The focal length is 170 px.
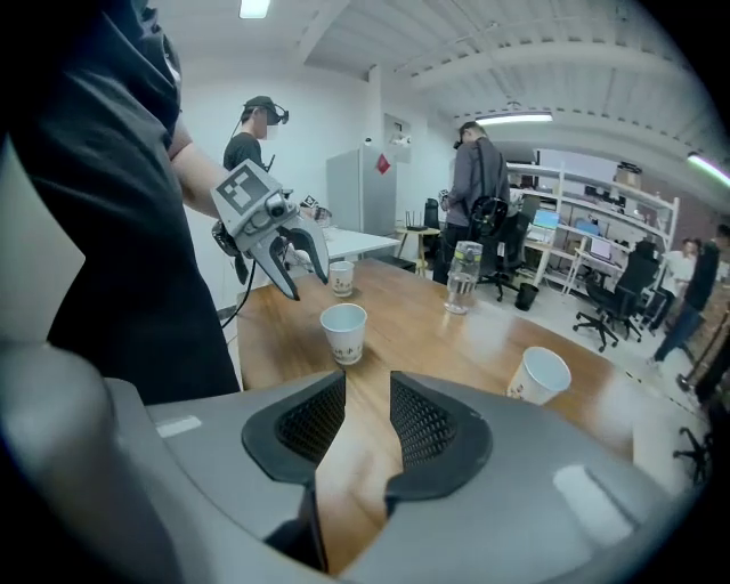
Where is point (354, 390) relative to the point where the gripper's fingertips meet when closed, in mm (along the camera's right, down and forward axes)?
(-16, 110, 135)

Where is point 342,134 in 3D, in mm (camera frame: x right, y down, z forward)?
(-290, -1691, 1543)

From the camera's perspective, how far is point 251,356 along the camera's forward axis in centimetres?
29.3

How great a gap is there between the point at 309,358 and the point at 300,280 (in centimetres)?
37.9

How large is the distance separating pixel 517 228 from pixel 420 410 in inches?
84.22

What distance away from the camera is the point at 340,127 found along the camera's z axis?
1498 mm

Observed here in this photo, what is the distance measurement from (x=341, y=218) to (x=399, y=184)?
3.346 feet

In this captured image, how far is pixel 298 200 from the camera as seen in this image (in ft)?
5.15

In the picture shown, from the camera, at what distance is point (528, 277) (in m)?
1.81

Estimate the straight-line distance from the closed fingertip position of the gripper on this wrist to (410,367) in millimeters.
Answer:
208

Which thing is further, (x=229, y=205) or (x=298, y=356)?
(x=298, y=356)

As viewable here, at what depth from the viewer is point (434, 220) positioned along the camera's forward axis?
2.70 meters

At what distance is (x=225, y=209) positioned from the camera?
6.42 inches

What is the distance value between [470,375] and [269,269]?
0.35 meters

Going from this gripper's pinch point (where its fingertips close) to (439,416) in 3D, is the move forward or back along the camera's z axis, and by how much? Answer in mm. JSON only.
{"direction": "back", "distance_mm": 36}

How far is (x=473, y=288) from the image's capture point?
0.37 metres

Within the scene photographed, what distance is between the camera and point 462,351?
0.30 meters

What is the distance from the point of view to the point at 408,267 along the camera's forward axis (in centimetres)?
145.6

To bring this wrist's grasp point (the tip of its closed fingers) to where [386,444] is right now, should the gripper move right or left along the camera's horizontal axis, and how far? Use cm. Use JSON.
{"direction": "right", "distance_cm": 2.9}

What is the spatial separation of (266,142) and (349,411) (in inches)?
79.65

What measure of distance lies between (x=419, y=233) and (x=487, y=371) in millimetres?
1731

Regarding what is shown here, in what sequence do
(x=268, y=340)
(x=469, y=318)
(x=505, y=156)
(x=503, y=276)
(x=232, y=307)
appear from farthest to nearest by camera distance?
1. (x=505, y=156)
2. (x=503, y=276)
3. (x=232, y=307)
4. (x=469, y=318)
5. (x=268, y=340)

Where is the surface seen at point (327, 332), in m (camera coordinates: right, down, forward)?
(-0.065, 0.075, 0.265)

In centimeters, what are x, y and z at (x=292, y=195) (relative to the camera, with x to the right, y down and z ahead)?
(-75.7, -89.6, 152.0)

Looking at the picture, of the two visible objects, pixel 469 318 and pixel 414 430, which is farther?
pixel 469 318

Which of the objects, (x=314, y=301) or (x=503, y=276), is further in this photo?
(x=503, y=276)

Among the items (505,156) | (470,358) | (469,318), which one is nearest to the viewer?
(470,358)
